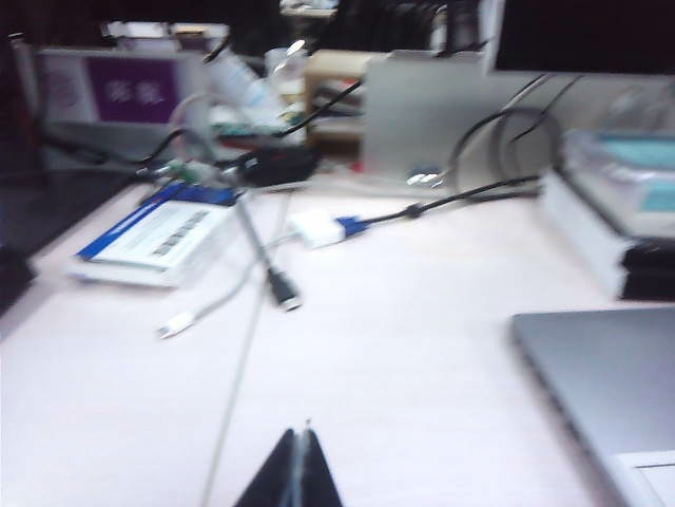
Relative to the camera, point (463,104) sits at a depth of 61 cm.
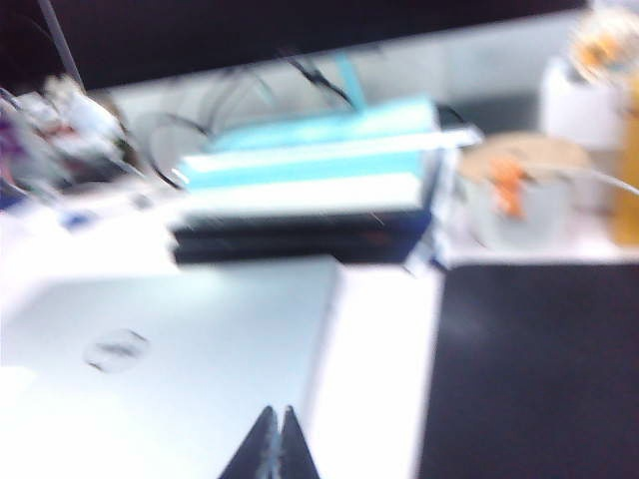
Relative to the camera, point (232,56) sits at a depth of 46 cm.
